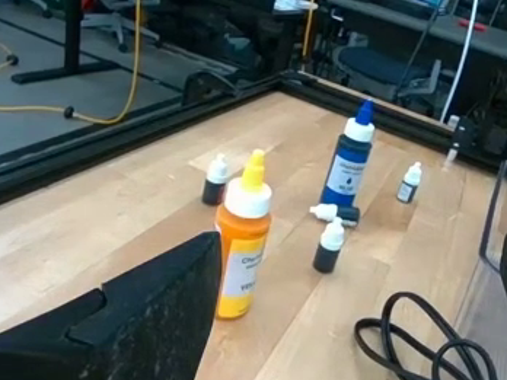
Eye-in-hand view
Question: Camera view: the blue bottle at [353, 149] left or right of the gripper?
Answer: right

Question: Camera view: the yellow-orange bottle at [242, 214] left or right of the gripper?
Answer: left

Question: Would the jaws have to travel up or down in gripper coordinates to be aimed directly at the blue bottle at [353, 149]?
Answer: down

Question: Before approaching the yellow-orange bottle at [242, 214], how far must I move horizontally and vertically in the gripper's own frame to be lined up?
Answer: left: 5.1 cm, down: 6.9 cm

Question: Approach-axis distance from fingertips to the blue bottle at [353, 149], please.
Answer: 33.5 cm

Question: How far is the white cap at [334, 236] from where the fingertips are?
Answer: 29.0 cm

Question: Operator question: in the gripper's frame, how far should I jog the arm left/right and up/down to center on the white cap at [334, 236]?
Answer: right: 1.1 cm, down: 13.2 cm

